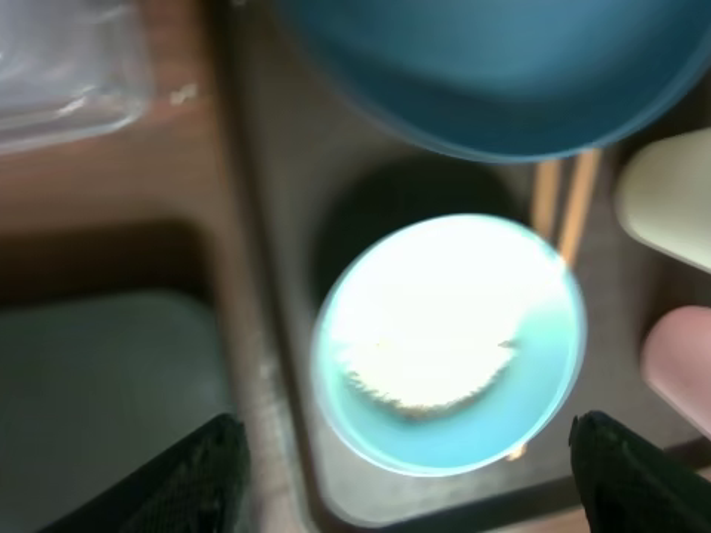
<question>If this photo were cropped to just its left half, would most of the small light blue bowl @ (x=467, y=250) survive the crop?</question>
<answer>No</answer>
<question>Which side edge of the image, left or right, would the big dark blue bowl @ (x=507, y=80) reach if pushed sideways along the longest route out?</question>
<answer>Left</answer>
